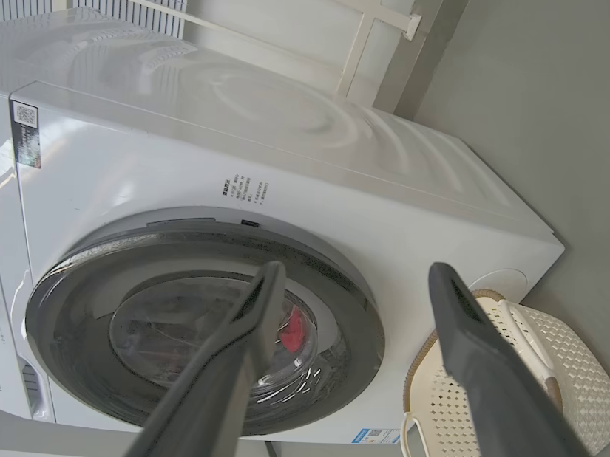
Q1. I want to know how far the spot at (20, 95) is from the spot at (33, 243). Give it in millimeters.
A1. About 179 mm apart.

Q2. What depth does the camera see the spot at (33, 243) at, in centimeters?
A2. It's roughly 46.4 cm from the lens.

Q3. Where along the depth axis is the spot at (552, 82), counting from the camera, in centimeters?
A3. It's roughly 64.5 cm from the lens.

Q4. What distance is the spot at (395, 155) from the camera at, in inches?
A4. Roughly 23.6 in.

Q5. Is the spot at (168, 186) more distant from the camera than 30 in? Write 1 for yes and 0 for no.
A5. 0

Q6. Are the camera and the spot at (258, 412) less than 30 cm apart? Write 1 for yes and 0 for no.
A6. 0

